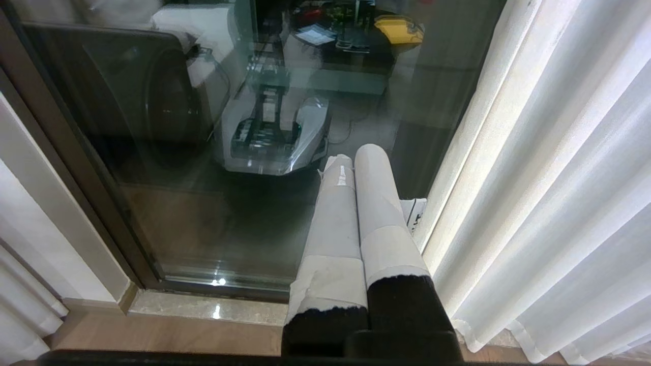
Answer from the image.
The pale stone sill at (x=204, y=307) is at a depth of 1224 mm.
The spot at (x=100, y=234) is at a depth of 1012 mm.
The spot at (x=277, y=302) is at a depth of 1238 mm.
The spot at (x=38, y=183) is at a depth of 784 mm.
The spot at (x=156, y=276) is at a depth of 1202 mm.
